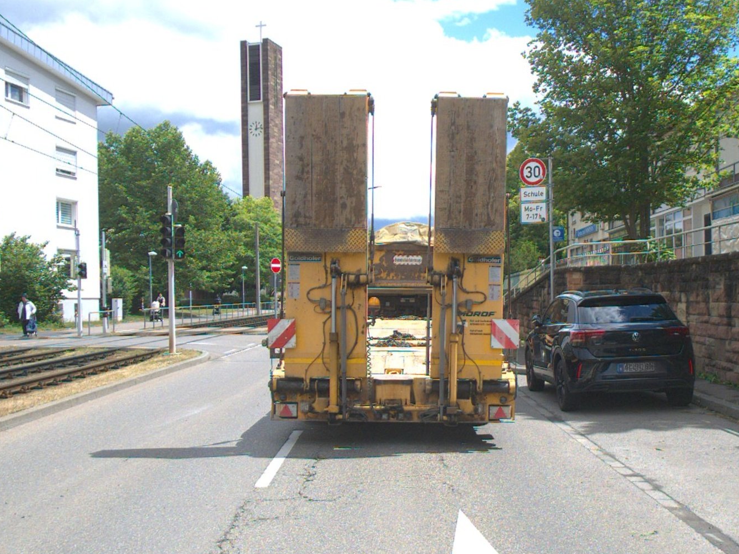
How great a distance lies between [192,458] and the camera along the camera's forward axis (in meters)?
8.54

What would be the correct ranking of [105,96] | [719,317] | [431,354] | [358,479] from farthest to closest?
[105,96]
[719,317]
[431,354]
[358,479]

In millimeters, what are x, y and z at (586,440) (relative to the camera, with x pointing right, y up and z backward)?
(2304, -1658, -9427)

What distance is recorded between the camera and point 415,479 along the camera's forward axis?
7.50 meters

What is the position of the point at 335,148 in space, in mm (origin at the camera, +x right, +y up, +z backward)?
(-333, 1207, -8896)

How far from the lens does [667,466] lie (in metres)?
8.06

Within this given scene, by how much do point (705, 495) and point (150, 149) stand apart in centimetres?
5991

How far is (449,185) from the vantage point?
29.3ft

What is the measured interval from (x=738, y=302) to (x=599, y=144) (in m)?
9.24

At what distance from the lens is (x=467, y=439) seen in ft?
31.7

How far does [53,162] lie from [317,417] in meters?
42.9

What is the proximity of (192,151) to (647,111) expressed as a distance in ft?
153

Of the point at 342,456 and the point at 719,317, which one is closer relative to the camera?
the point at 342,456

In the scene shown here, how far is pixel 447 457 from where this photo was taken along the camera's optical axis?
341 inches

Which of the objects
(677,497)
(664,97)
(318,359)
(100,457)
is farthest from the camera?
(664,97)

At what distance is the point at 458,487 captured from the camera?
725 centimetres

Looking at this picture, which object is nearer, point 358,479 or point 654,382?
point 358,479

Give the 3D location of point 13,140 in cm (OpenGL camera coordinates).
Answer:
(-1749, 639, -4513)

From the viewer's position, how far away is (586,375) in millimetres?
11415

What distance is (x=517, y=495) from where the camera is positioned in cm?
694

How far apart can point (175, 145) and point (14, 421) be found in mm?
54450

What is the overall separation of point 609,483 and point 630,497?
19.1 inches

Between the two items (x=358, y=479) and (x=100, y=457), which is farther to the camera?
(x=100, y=457)
